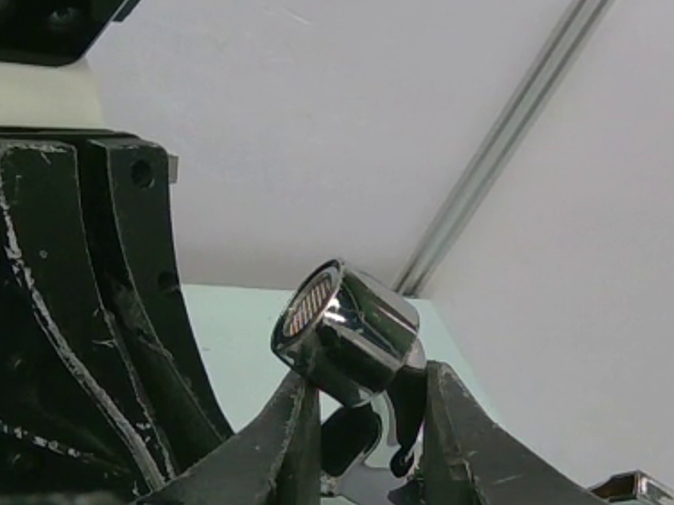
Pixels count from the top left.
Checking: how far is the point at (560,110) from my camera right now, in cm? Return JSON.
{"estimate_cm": 85.7}
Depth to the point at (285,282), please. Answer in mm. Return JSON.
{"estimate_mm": 986}
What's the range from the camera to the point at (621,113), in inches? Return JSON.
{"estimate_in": 30.7}
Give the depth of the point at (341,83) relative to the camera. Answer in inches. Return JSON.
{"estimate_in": 31.7}
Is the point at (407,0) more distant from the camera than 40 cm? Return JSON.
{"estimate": true}
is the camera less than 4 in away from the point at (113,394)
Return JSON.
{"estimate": false}
